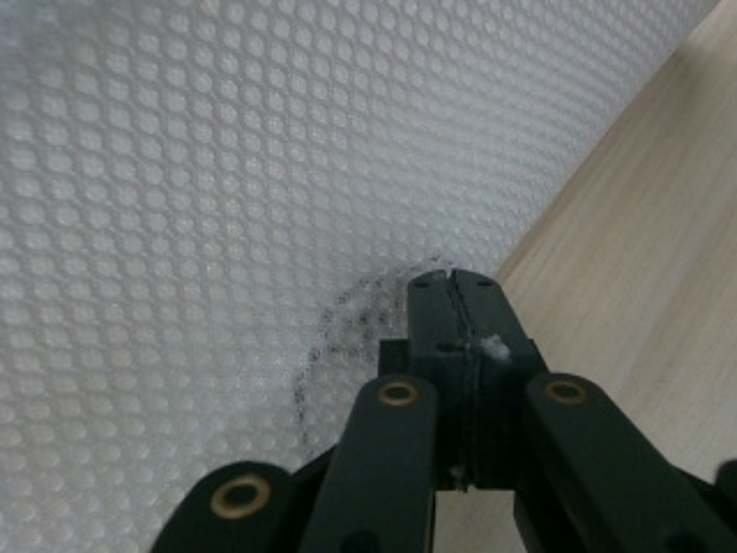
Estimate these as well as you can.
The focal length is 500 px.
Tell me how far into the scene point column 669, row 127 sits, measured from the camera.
13.9 centimetres.
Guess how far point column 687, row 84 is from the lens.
14.6 centimetres.
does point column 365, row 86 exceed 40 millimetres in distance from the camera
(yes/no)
Yes.
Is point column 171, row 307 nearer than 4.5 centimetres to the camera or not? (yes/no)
No.
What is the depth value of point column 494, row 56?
9.4 centimetres.
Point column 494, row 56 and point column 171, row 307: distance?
7.4 centimetres.
